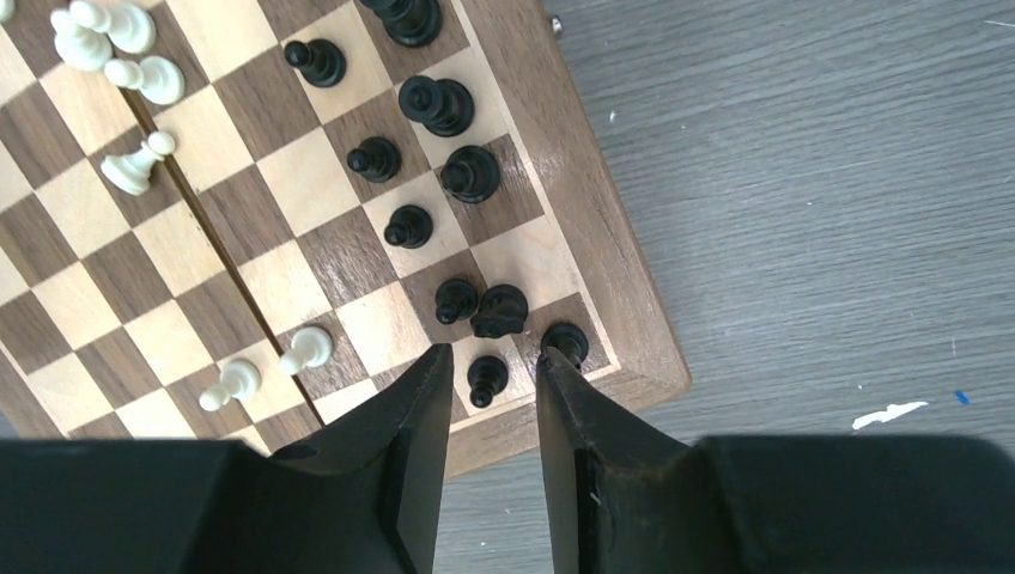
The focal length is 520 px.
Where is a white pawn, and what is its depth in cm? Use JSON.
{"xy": [125, 168], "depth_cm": 18.9}
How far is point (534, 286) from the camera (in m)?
0.185
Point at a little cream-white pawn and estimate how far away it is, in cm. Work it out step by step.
Location: (237, 385)
Opposite edges: (209, 411), (253, 366)
Size in the image = √((253 − 209)² + (411 − 366)²) = 63 px
Physical size ≈ 2.5 cm
Depth = focal length × physical size ÷ size in the image = 520 × 2.5 ÷ 63 = 20.6 cm
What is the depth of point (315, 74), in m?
0.172
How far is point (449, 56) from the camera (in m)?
0.169
